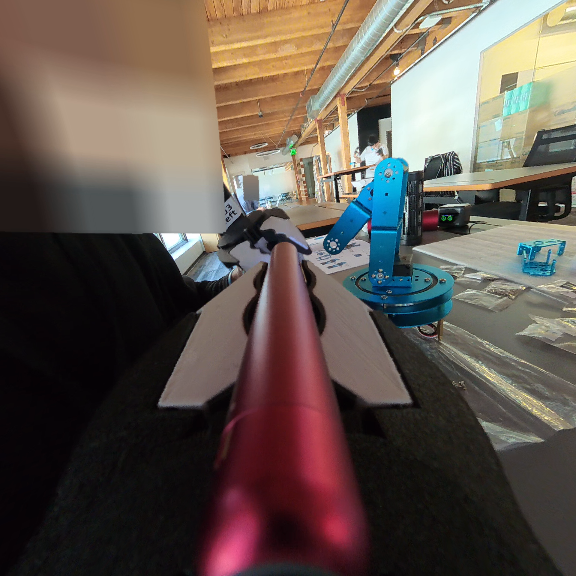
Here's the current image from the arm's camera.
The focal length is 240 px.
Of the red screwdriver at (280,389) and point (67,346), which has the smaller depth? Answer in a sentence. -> The nearer to the camera, of the red screwdriver at (280,389) and point (67,346), is the red screwdriver at (280,389).
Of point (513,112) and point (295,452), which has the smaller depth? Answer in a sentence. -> The nearer to the camera, of point (513,112) and point (295,452), is point (295,452).
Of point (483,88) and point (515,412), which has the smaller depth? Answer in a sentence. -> The nearer to the camera, of point (483,88) and point (515,412), is point (515,412).
